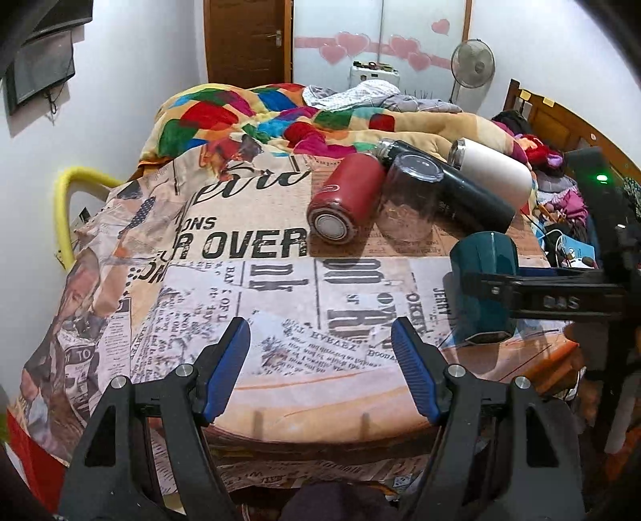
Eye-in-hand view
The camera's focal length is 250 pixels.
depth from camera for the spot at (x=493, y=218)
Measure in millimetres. 234 millimetres
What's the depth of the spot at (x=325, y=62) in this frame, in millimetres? 1559 millimetres
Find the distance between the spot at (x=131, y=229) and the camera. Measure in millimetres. 373 millimetres
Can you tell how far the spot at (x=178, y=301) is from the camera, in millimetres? 218 millimetres
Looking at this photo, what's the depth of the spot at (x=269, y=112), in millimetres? 785 millimetres
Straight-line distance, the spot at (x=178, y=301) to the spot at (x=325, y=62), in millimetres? 2137 millimetres
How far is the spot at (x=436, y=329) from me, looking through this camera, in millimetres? 204 millimetres
